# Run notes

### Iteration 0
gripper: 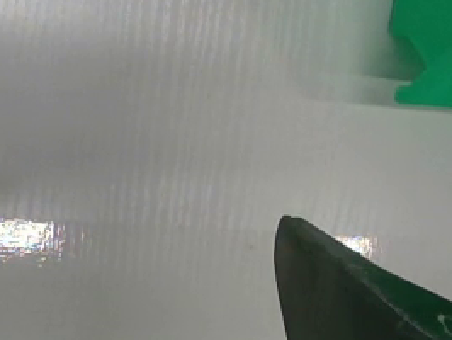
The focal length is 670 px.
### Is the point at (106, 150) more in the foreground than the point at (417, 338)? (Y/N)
N.

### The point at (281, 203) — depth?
265 mm.

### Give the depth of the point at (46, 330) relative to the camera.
237 mm.


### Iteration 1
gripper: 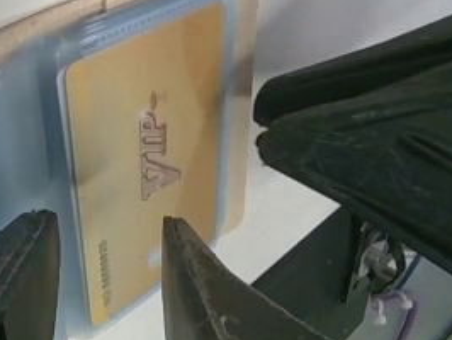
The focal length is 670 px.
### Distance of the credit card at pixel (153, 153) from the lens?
186 mm.

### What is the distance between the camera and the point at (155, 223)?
200 mm.

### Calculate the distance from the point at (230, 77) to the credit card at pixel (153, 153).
39 mm.


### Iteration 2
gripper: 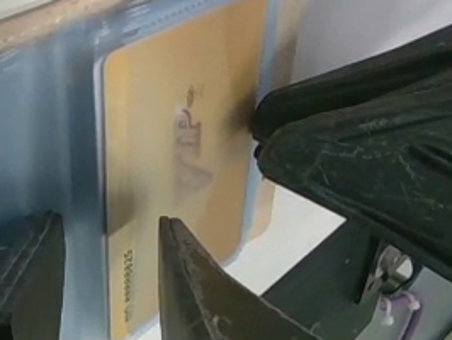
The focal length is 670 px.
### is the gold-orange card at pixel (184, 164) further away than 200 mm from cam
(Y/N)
N.

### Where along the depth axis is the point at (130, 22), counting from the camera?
137 mm.

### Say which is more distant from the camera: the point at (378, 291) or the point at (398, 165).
The point at (378, 291).


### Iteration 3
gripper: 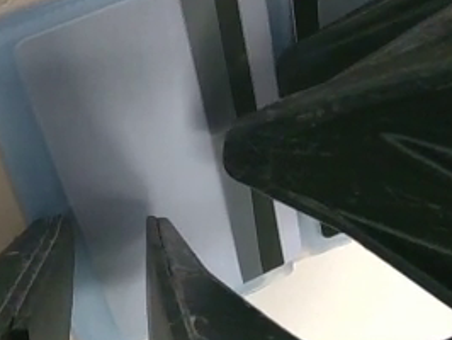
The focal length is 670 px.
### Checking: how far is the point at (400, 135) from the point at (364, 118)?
6 mm.

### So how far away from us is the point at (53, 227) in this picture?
126 mm.

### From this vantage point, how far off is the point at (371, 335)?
239 mm.

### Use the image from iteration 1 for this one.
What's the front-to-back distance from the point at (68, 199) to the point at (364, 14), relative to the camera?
110 mm.

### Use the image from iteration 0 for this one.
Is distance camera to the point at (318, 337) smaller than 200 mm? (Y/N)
Y.

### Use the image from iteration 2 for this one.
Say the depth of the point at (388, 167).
165 mm.

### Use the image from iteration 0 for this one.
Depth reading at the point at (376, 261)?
289 mm.

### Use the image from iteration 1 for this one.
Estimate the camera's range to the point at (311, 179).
188 mm.

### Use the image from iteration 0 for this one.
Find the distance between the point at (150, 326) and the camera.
253 mm.

